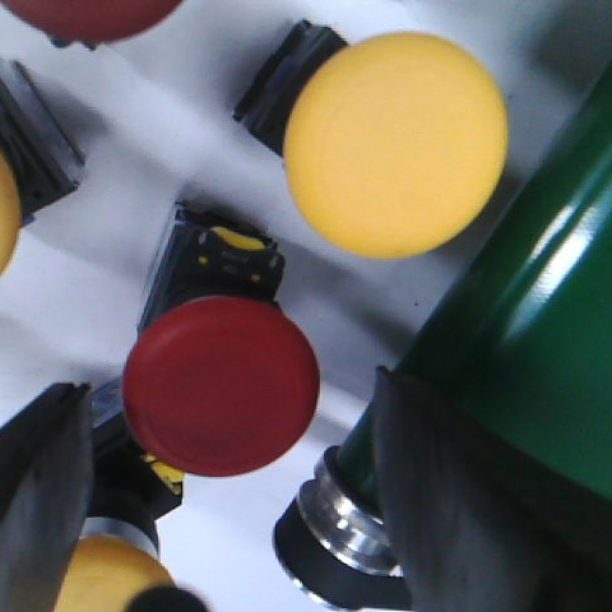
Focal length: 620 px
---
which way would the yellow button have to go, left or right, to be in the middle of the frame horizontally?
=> Right
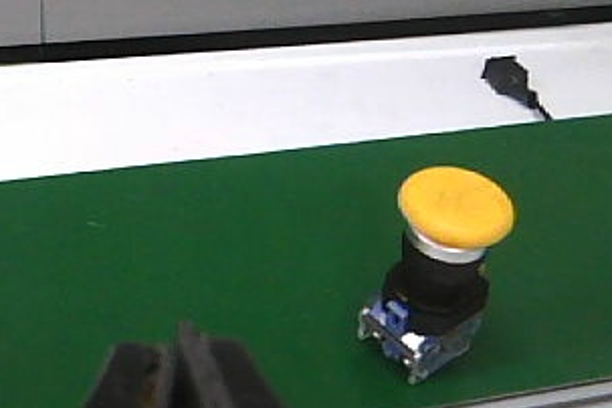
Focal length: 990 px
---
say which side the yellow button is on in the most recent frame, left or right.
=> Right
